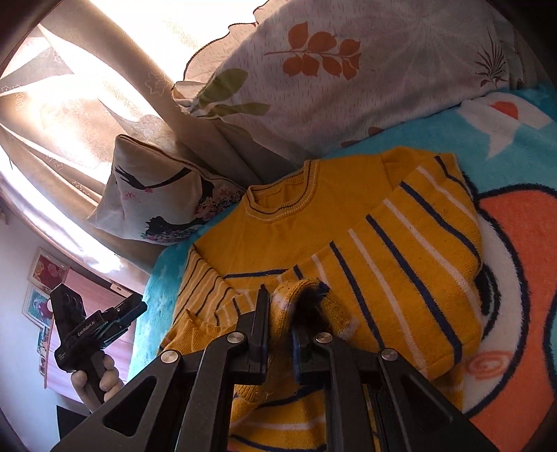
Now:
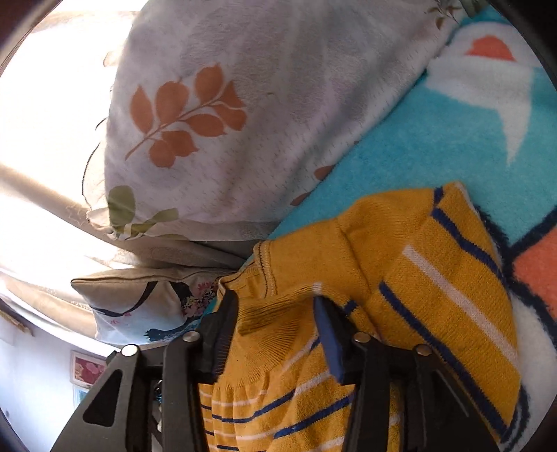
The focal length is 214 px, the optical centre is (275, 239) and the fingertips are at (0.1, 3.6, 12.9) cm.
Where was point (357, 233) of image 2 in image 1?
[390, 164]
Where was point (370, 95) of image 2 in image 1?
[422, 100]
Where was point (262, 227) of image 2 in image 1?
[304, 156]
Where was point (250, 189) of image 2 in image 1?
[326, 118]
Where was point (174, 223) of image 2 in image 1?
[249, 119]
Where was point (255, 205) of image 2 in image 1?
[321, 130]
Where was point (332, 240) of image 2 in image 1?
[374, 165]
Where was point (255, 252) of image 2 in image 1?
[305, 165]
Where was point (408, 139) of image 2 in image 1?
[434, 131]
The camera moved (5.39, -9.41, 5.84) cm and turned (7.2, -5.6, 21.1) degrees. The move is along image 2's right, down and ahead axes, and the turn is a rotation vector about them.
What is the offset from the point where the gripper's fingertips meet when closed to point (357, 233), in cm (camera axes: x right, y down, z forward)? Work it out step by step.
Same point in image 1: (390, 164)
Lens distortion: too large to triangulate
Estimated depth ≈ 12.6 cm
Right of the camera ≈ 5.1 cm
Down from the camera ≈ -0.4 cm
Offset = (right, down, depth) - fingertips = (5.1, -0.4, 12.6) - (0.1, 3.6, 12.9) = (5.0, -4.0, -0.3) cm
Is that point where the fingertips would close? no
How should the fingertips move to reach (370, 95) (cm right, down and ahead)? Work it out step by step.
Same point in image 1: (422, 100)
Lens distortion: too large to triangulate
Estimated depth ≈ 11.8 cm
Right of the camera ≈ 7.0 cm
Down from the camera ≈ -10.6 cm
Offset = (right, down, depth) - fingertips = (7.0, -10.6, 11.8) - (0.1, 3.6, 12.9) = (6.9, -14.2, -1.1) cm
Is that point where the fingertips would close? no
